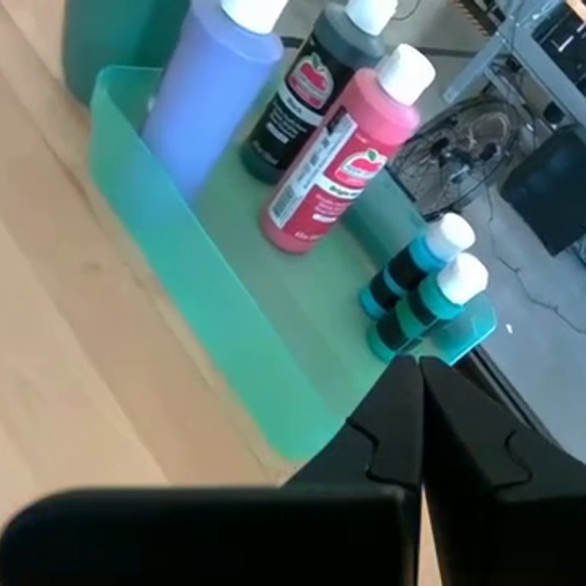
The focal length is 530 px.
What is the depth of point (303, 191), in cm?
35.8
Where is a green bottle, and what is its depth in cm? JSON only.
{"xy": [119, 31], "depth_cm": 31.3}
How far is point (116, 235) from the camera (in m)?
0.320
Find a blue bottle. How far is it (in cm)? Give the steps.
Position in the image: (228, 54)
Opposite edges: (165, 72), (251, 105)
Size in the image = sqrt((251 - 165)^2 + (105 - 72)^2) = 92 px
Physical size ≈ 4.7 cm
Distance = focal length * physical size / size in the image = 530 * 4.7 / 92 = 27.1 cm
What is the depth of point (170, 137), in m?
0.290
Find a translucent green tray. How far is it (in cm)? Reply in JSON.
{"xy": [285, 375], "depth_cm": 26.9}
